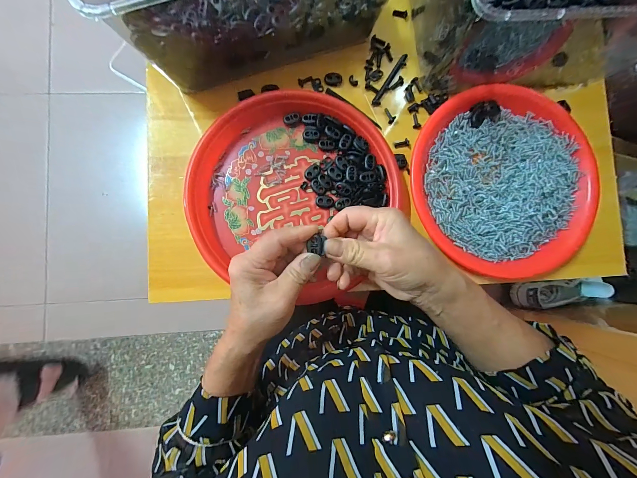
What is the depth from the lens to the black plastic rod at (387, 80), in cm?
36.0
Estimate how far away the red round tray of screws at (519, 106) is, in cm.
34.2
